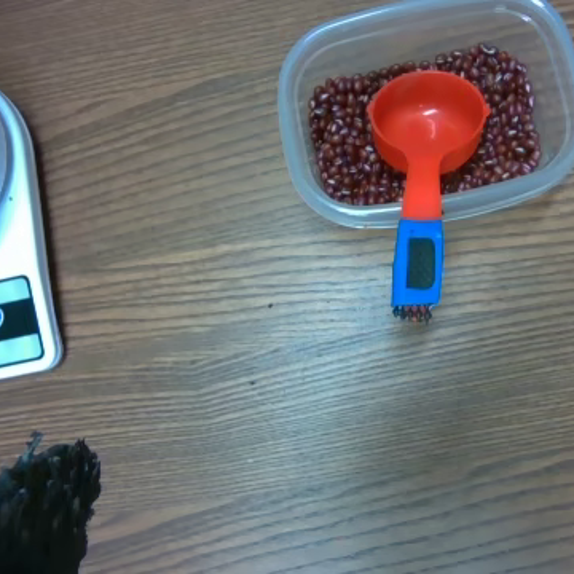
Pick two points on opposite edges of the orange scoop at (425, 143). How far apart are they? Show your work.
Real span ≈ 6.0 cm
Edges: (370, 116), (463, 163)
Span in the image = √((463 - 370)² + (163 - 116)²) = 104 px
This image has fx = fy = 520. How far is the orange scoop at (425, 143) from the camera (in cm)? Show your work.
Depth = focal length · real span / span in the image = 520 · 6.0 / 104 = 30.0 cm
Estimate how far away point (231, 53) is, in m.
0.36
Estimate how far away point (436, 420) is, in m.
0.32
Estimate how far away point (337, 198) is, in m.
0.30
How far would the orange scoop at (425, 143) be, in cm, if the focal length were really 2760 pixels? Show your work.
Depth = focal length · real span / span in the image = 2760 · 6.0 / 104 = 159.2 cm
